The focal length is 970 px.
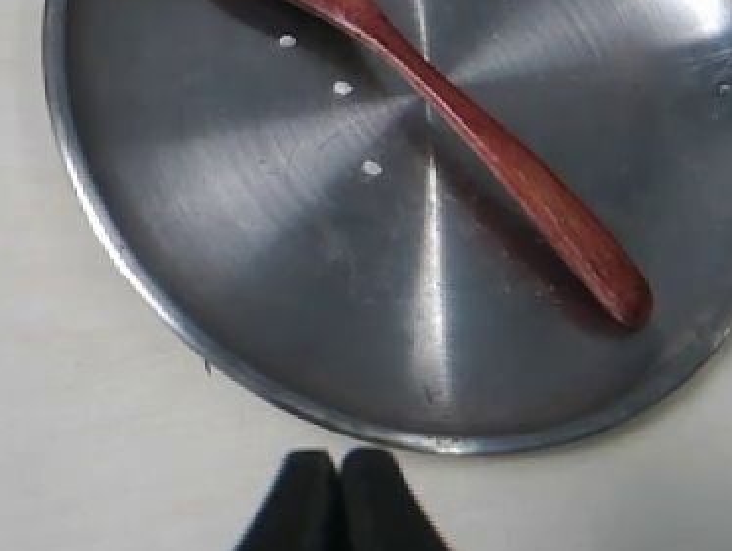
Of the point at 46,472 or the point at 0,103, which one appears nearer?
the point at 46,472

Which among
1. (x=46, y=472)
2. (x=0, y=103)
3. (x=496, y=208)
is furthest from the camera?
(x=496, y=208)

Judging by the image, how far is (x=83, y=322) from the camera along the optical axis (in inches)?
8.83

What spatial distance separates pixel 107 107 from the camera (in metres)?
0.23

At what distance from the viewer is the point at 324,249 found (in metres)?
0.24

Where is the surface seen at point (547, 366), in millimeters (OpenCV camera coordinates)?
(46, 23, 248)

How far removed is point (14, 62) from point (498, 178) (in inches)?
5.04

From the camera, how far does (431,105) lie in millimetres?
264

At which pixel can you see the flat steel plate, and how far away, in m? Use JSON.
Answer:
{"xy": [606, 74], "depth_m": 0.280}

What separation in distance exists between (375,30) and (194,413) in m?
0.11

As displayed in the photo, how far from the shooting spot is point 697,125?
0.921 feet

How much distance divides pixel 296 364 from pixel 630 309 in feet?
0.29

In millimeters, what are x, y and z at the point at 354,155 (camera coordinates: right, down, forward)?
(-3, -32, 253)

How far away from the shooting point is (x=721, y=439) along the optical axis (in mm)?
261

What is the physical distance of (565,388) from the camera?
247 millimetres

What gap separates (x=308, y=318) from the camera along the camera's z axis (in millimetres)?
236

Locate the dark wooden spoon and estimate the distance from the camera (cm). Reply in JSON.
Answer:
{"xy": [389, 44], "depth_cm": 25.1}

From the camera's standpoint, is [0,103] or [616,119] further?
[616,119]

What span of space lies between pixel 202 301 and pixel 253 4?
0.08 m
